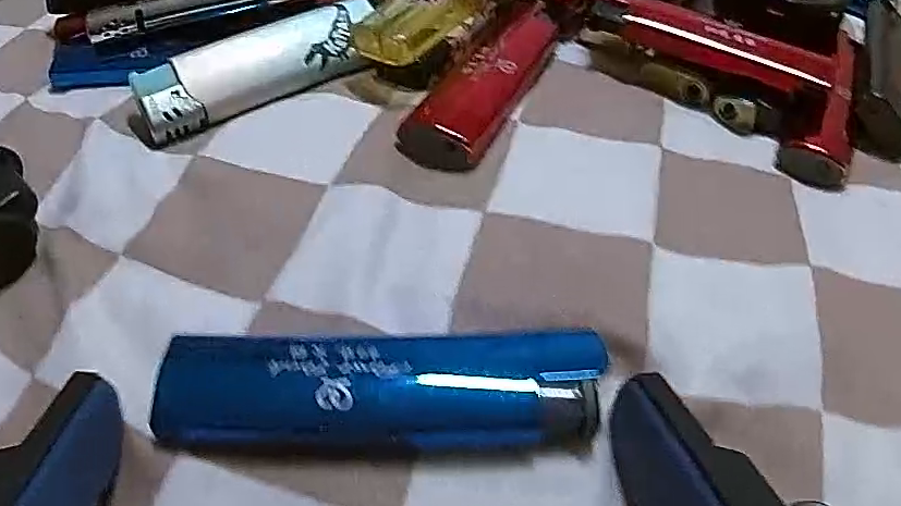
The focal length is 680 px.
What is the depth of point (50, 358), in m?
0.128
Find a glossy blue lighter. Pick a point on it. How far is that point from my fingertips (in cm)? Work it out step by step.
Where the fingertips would meet: pixel (375, 383), depth: about 12.9 cm
Glossy blue lighter: pixel (474, 389), depth: about 10.8 cm
Ahead = object depth - fingertip depth = 10.8 - 12.9 = -2.1 cm
Right of the fingertips: about 1.6 cm
Down from the fingertips: about -0.5 cm
Straight-line distance = sqrt(ahead^2 + right^2 + down^2) = sqrt((-2.1)^2 + 1.6^2 + (-0.5)^2) = 2.7 cm
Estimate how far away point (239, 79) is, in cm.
19.1
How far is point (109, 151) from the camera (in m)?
0.181
